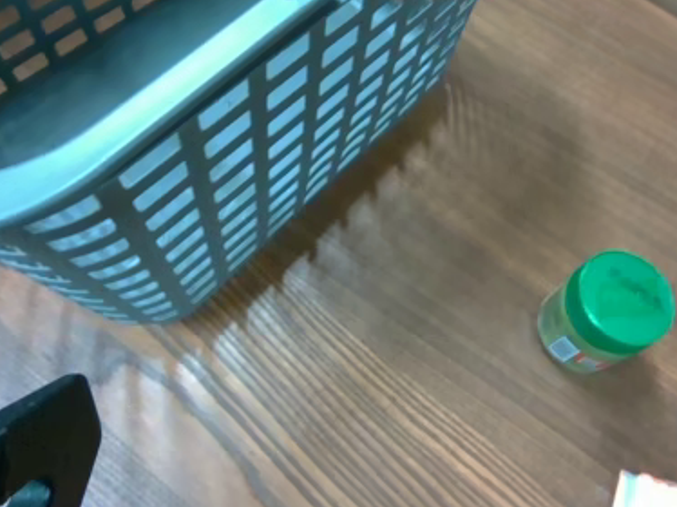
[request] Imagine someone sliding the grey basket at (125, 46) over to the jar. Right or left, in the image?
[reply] right
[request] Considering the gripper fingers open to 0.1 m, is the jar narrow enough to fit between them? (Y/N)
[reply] Y.
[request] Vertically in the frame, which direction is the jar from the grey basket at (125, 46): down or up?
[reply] down
